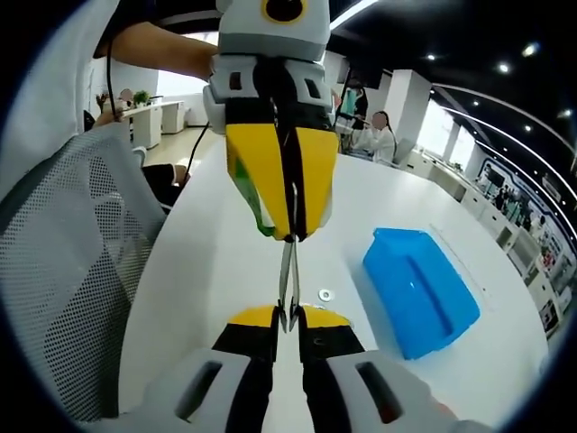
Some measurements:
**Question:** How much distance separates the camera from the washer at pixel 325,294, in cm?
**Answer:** 19.4 cm

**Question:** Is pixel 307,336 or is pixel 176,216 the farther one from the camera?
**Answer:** pixel 176,216

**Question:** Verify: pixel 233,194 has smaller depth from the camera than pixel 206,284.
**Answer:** no

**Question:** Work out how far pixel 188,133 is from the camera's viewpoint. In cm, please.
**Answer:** 324.2 cm

